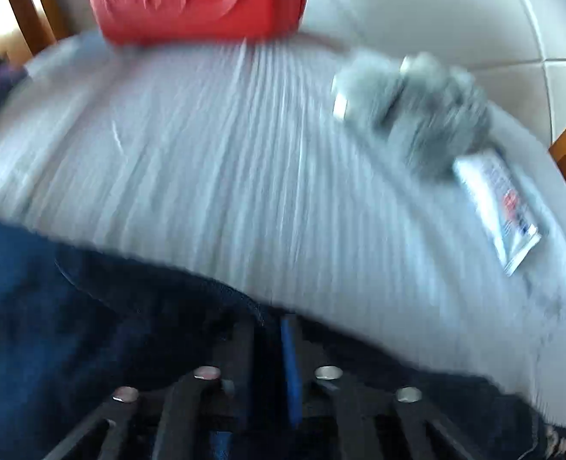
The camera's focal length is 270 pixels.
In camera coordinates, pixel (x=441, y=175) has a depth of 186 millimeters.
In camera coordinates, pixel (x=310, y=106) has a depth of 228 millimeters.
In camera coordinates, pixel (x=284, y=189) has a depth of 184 millimeters.
